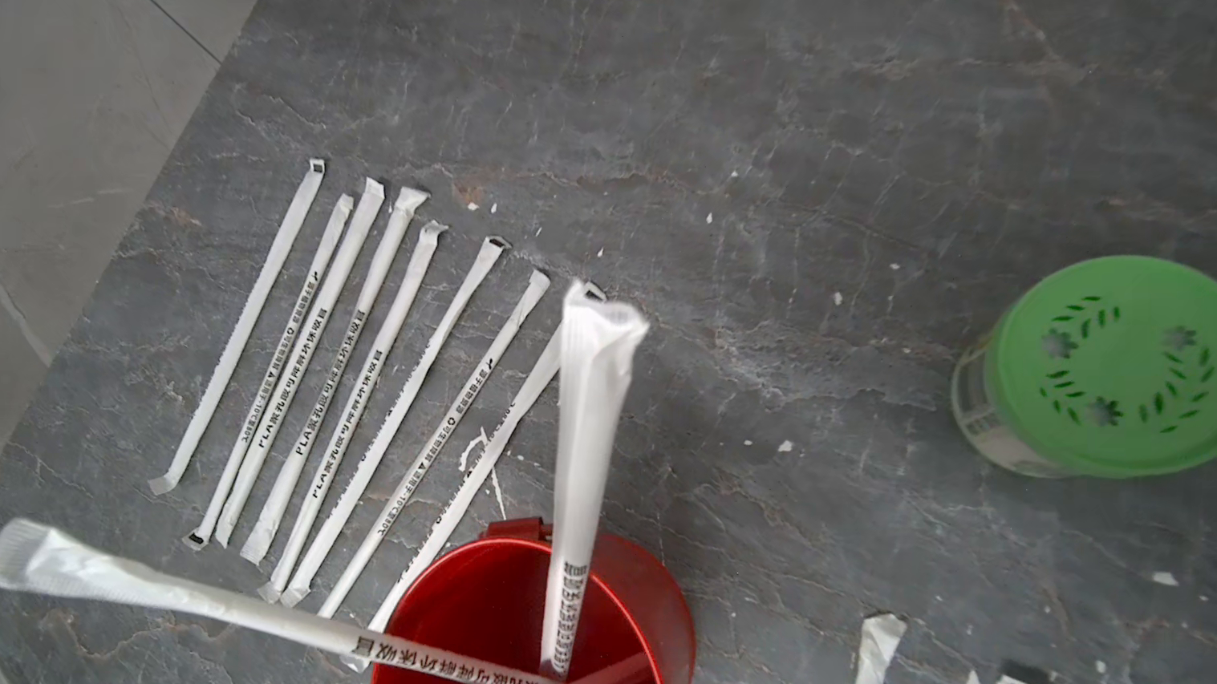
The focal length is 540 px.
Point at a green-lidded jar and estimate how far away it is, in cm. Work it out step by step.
Position in the image: (1117, 364)
Edge pixels: (1110, 257), (1110, 479)
Size in pixels = 479 - 257 = 222 px
Physical size ≈ 6.9 cm
Distance from the camera = focal length * physical size / size in pixels = 540 * 6.9 / 222 = 16.8 cm
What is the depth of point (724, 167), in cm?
27.8
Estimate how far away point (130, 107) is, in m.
0.437
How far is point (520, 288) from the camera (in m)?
0.303
